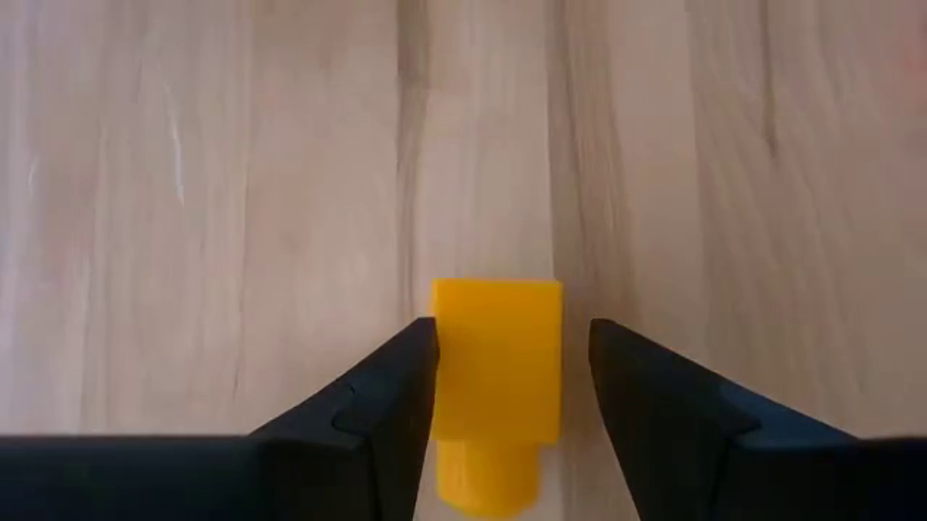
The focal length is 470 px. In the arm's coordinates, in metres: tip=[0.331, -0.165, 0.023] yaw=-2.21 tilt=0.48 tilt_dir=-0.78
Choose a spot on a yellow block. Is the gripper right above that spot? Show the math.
Yellow block: at (497, 316)
Where the gripper would land: (510, 346)
Gap right in the image ≈ -0.004 m
Gap up in the image ≈ 0.007 m
Image right, in the arm's axes = (cos(yaw), sin(yaw)) = (cos(-2.21), sin(-2.21)) = (-0.597, -0.803)
Image up, in the arm's axes = (-sin(yaw), cos(yaw)) = (0.803, -0.597)
Move = gap right × image right + gap up × image up = -0.004 × (-0.597, -0.803) + 0.007 × (0.803, -0.597) = (0.008, -0.001) m
Target = tip + move = (0.331, -0.165) + (0.008, -0.001) = (0.339, -0.166) m
Distance to move = √(0.008² + (-0.001)²) = 0.008 m
Lined up (within 0.02 m)? 0.008 < 0.02, so yes
